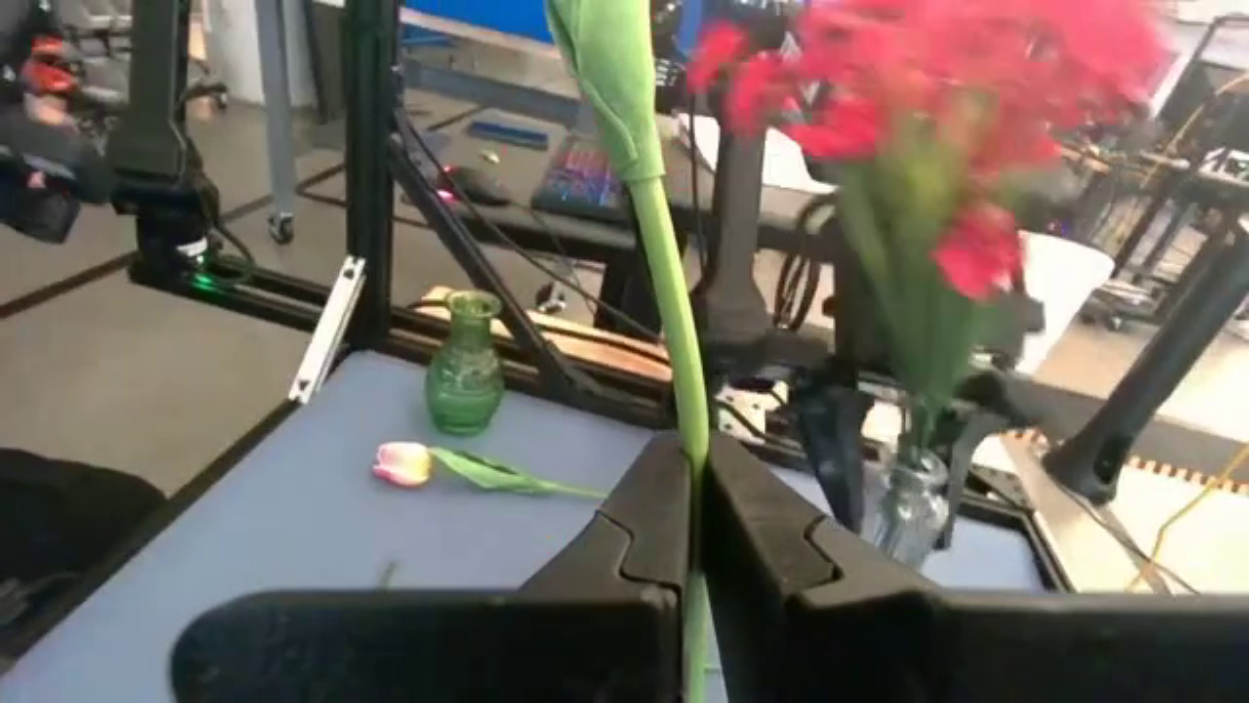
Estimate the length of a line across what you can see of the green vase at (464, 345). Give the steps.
Actual size ≈ 13.7 cm
Edge pixels: (464, 291), (464, 434)
Apparent size = 434 − 291 = 143 px
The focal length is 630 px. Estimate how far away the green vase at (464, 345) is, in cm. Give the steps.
Depth = focal length × actual size ÷ apparent size = 630 × 13.7 ÷ 143 = 60.4 cm
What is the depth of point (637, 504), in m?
0.076
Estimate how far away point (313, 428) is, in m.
0.569
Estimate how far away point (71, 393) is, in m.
1.629
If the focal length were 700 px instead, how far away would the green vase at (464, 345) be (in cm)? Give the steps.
Depth = focal length × actual size ÷ apparent size = 700 × 13.7 ÷ 143 = 67.1 cm
